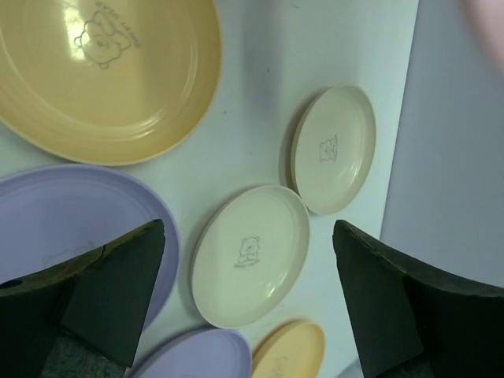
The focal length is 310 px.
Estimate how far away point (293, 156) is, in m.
0.412
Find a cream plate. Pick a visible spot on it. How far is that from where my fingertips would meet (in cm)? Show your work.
Where the fingertips would meet: at (247, 226), depth: about 14.9 cm
Cream plate: at (252, 257), depth: about 42.4 cm
Ahead = object depth - fingertip depth = 42.4 - 14.9 = 27.5 cm
Right of the fingertips: about -0.3 cm
Down from the fingertips: about 7.7 cm
Straight-line distance = sqrt(ahead^2 + right^2 + down^2) = sqrt(27.5^2 + (-0.3)^2 + 7.7^2) = 28.6 cm
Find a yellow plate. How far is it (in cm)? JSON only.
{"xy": [102, 71], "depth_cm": 25.5}
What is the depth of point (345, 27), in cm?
43.8
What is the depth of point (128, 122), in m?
0.276
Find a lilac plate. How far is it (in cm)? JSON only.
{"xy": [63, 229], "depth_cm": 26.4}
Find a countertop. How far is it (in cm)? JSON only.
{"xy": [259, 94], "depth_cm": 36.9}
